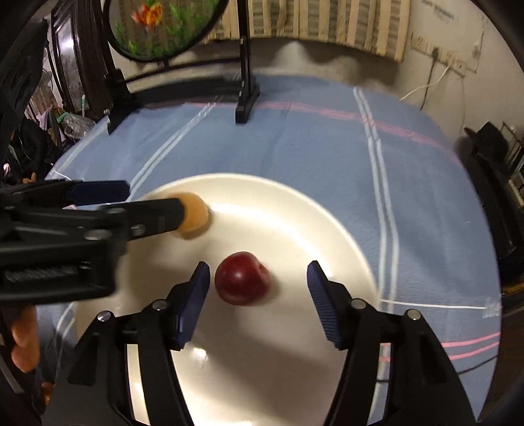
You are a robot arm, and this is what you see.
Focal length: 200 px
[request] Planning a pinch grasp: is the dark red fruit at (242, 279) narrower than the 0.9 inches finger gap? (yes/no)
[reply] No
